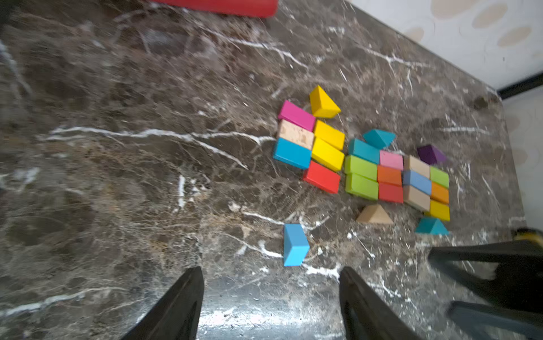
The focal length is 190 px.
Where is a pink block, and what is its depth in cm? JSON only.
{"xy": [293, 114], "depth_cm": 31.4}
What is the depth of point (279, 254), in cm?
27.6
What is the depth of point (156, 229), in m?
0.231
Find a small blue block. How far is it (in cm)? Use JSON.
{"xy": [297, 244], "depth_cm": 26.0}
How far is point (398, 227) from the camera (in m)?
0.364
